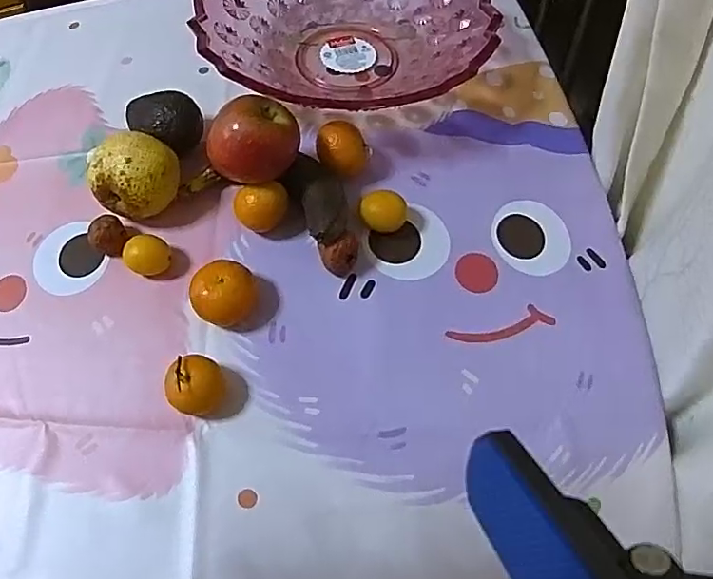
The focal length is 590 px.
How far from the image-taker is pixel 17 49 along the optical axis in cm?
54.6

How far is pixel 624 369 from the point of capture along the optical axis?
39.8 centimetres

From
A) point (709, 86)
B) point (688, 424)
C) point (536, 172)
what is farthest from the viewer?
point (536, 172)

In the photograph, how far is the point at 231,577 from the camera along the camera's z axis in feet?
1.073

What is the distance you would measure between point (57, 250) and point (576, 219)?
42.6 cm

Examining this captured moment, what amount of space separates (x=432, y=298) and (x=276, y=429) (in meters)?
0.144

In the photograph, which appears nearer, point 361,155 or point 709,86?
point 709,86

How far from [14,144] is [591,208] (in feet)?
1.748

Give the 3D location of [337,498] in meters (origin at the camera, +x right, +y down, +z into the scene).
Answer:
(-0.008, 0.132, 0.354)

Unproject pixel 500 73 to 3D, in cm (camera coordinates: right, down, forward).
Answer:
(14.8, -20.4, 52.8)

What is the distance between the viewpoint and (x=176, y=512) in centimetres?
34.3

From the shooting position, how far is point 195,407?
357mm

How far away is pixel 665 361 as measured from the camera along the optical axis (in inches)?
15.25

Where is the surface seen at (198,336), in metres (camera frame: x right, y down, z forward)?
(-0.111, 0.033, 0.399)

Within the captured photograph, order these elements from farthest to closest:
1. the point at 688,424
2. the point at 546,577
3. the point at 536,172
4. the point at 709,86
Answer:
the point at 536,172 → the point at 688,424 → the point at 709,86 → the point at 546,577

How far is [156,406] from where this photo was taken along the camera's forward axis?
0.374 metres

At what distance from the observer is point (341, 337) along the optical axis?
0.403 m

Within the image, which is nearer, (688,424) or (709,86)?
(709,86)

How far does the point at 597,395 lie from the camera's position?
38.8 cm

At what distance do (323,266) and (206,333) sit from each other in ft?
0.321

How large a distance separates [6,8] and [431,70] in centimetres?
137.8

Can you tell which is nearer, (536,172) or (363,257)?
(363,257)

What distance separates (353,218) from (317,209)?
53mm
